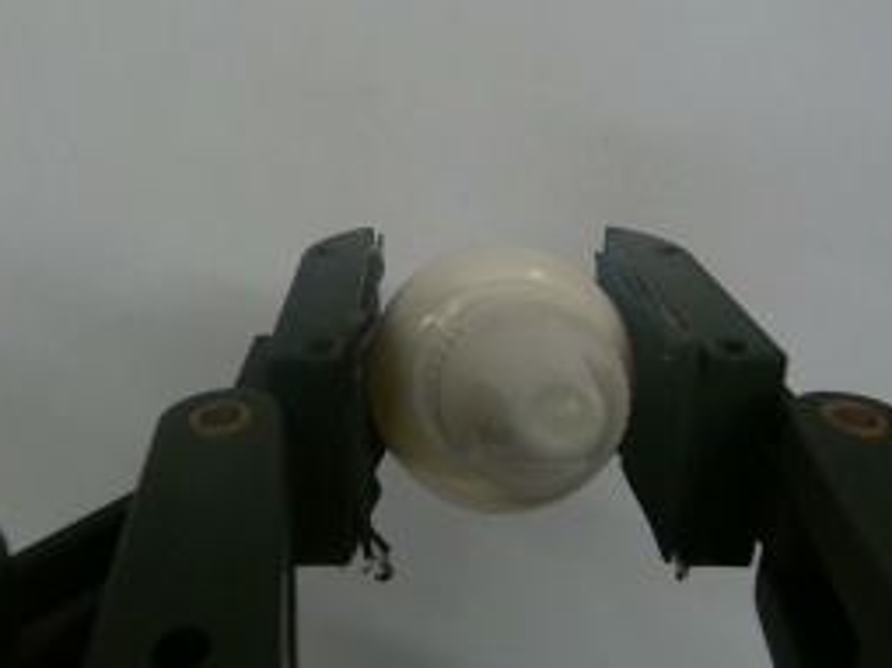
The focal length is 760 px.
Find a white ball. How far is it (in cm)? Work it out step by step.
Position in the image: (498, 375)
Edge pixels: (501, 250), (501, 512)
Size in pixels = 512 - 250 = 262 px
Actual size ≈ 2.9 cm
Depth = focal length × actual size / size in pixels = 760 × 2.9 / 262 = 8.4 cm
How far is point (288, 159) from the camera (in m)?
0.173
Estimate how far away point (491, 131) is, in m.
0.174
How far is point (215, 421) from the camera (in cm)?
7.2
